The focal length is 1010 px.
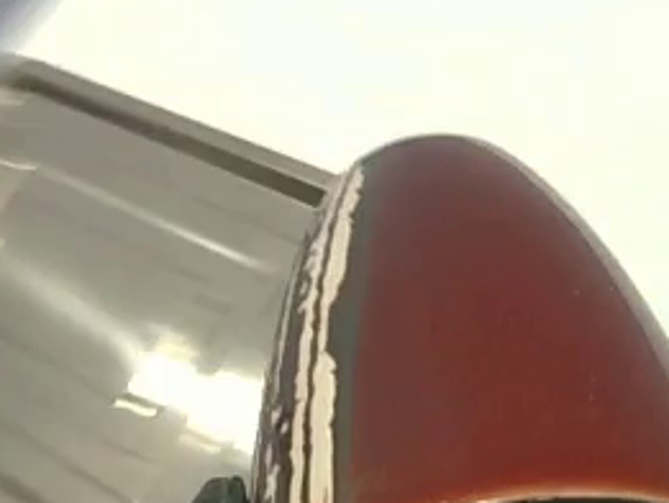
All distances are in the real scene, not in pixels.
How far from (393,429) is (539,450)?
0.017 metres

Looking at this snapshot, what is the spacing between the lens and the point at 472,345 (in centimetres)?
12.3

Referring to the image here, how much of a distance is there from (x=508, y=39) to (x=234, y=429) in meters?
0.282

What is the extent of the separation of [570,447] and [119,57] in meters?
0.646

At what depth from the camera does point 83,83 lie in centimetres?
70.6

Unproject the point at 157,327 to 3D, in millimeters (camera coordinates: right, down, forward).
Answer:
(-103, 45, 585)

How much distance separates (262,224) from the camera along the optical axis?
60.0cm

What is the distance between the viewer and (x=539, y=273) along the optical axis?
0.138m

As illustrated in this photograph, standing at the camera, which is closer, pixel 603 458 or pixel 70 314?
pixel 603 458

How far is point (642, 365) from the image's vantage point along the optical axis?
12.6 cm

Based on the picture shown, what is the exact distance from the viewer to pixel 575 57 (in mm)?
599

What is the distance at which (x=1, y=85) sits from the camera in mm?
733

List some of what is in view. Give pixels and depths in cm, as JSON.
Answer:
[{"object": "mug", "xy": [483, 345], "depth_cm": 12.3}]

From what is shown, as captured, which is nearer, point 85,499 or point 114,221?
point 85,499

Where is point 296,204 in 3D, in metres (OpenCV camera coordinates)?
(-0.023, -0.026, 0.600)

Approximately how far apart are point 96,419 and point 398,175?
1.432 feet

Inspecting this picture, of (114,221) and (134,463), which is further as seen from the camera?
(114,221)

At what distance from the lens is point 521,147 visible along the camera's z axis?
1.893 feet
